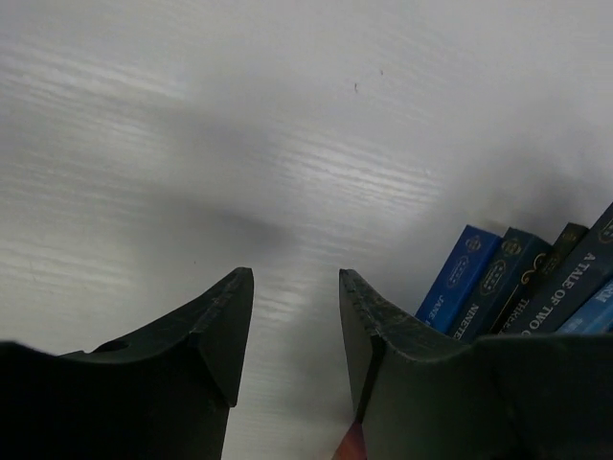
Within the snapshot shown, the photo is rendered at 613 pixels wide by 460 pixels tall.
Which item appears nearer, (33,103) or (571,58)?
(33,103)

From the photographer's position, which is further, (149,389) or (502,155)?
(502,155)

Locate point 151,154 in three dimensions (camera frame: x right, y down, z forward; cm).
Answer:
(-6.7, -3.4, 15.9)

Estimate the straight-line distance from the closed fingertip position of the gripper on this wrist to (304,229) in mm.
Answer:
42

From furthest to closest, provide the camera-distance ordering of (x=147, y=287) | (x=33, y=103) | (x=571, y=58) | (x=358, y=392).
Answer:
(x=571, y=58), (x=147, y=287), (x=33, y=103), (x=358, y=392)

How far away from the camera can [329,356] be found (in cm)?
20.9

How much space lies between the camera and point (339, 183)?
0.185m

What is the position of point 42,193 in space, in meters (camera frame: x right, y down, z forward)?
(-0.109, -0.017, 0.152)

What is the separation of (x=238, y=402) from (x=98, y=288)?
9.3 centimetres

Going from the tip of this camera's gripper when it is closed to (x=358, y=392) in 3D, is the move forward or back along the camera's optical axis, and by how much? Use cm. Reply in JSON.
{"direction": "back", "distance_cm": 6.5}

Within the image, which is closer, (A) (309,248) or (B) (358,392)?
(B) (358,392)

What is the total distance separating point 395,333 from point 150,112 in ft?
0.439

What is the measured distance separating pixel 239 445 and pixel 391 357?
18.2 centimetres

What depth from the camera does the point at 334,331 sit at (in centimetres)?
20.6

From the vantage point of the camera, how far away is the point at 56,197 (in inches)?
6.04

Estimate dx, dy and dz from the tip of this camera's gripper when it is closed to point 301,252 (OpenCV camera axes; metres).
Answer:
(0.002, -0.008, 0.039)

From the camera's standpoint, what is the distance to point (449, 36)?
0.181 m

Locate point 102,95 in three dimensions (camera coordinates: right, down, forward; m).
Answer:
(-0.083, -0.056, 0.149)

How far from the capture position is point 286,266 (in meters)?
0.189

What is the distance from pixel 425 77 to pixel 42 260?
7.63 inches

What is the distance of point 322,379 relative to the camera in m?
0.211

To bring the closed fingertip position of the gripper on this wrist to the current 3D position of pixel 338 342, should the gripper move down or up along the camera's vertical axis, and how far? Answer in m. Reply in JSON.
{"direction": "down", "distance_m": 0.043}

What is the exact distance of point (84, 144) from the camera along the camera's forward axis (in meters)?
0.151

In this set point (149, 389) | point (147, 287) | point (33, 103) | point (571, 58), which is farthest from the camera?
point (571, 58)

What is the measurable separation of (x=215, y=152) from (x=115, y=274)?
2.79 inches

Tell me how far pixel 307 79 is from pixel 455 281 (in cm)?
12.9

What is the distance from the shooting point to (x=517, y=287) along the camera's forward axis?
18.1 cm
